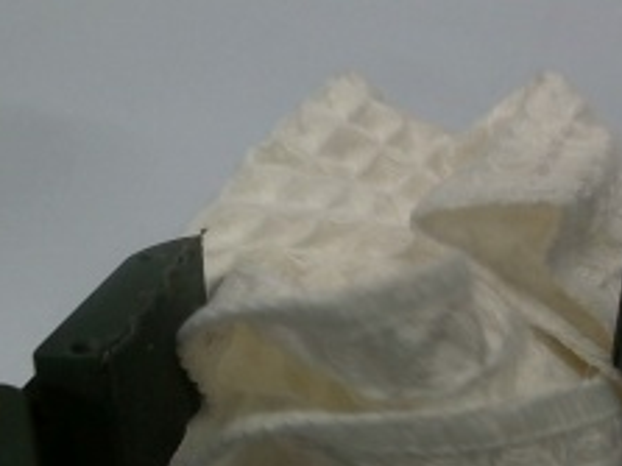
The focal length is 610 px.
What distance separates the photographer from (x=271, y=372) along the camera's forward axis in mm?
99

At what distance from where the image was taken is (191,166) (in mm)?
220

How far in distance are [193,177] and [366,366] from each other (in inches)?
5.34

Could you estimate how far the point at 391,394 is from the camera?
0.318ft

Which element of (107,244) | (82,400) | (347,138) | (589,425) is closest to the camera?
(82,400)

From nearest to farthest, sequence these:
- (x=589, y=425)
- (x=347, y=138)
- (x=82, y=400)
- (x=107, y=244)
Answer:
1. (x=82, y=400)
2. (x=589, y=425)
3. (x=347, y=138)
4. (x=107, y=244)

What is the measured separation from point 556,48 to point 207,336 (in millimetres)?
179

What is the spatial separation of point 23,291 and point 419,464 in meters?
0.16

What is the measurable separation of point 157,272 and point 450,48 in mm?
174

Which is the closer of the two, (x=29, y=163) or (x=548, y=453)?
(x=548, y=453)

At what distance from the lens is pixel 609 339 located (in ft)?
0.34

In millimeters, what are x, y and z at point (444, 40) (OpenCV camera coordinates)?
(52, -74, 230)

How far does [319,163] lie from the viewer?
173 mm

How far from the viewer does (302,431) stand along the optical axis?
92 millimetres

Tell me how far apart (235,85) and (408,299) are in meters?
0.17

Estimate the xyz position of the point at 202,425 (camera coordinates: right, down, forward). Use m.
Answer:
(-0.017, 0.030, 0.097)

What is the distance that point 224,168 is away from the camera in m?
0.21

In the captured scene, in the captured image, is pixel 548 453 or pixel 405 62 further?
pixel 405 62

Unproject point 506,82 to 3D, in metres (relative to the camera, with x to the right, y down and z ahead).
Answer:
(0.069, -0.053, 0.209)

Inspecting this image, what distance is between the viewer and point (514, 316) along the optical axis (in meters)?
0.10

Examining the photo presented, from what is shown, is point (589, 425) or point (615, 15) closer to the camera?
point (589, 425)

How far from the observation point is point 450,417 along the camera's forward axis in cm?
9.1

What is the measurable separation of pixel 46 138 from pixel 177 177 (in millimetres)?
68
